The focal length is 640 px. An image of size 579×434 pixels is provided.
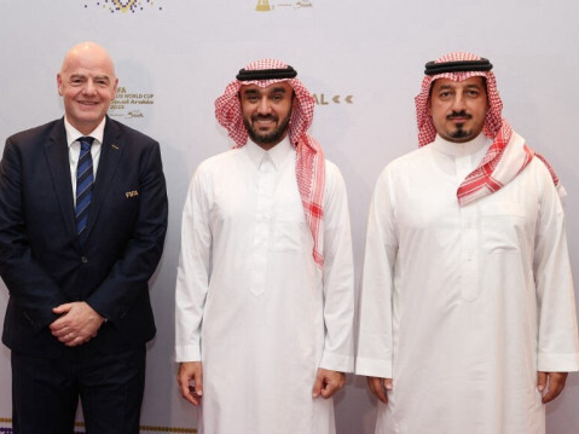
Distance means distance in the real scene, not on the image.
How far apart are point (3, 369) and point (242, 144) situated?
169cm

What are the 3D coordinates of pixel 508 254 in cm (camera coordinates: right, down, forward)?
(74, 13, 219)

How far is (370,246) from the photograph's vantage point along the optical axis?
7.56ft

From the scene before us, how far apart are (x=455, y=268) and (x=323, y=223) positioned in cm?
48

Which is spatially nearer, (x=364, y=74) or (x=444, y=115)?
(x=444, y=115)

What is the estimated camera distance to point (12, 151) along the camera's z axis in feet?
7.70

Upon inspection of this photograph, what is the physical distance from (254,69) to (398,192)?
683mm

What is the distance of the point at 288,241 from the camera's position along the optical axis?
7.41 feet

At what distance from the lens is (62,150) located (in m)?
2.38

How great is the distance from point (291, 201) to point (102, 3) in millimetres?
1448

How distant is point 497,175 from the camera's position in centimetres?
222

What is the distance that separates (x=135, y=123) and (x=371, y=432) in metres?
1.79

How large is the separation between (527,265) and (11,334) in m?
1.89

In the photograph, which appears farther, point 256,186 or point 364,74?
point 364,74

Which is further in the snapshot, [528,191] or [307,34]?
[307,34]

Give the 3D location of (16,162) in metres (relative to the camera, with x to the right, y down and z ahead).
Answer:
(-1.02, -0.20, 2.34)

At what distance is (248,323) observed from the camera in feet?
7.37

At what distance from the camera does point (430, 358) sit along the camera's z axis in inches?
87.4

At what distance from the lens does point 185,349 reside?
2.30 metres

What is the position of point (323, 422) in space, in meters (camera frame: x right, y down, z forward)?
(0.12, 0.72, 2.25)

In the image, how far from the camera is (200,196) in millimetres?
2371
